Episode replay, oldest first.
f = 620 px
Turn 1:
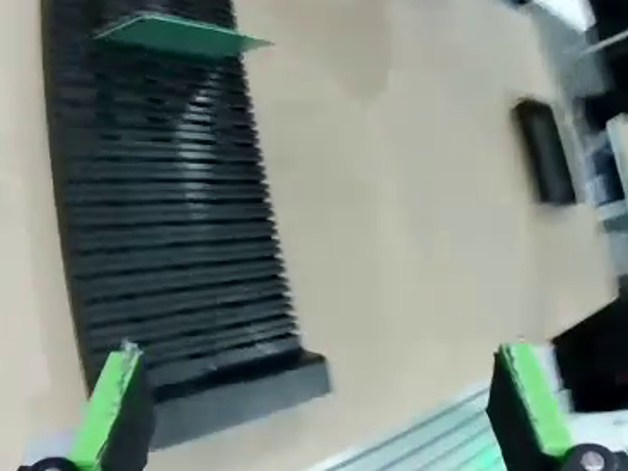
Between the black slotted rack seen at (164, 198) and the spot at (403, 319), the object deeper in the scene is the spot at (403, 319).
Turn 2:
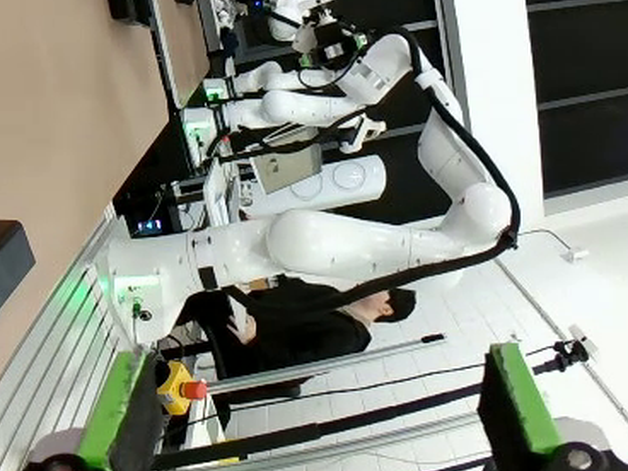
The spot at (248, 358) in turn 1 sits 0.44 metres from the camera.
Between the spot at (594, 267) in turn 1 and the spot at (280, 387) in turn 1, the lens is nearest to the spot at (280, 387) in turn 1.
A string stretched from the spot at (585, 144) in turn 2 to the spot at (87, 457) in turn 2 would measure 6.01 metres.
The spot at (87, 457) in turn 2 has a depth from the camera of 0.10 metres.
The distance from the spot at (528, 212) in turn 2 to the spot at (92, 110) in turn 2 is 5.17 metres.
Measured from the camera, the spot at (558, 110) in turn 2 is 5.28 metres away.
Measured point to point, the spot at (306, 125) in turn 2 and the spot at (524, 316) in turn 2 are 2.84 metres apart.
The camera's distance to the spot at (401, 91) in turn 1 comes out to 0.73 metres.
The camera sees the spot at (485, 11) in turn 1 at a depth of 0.98 metres.
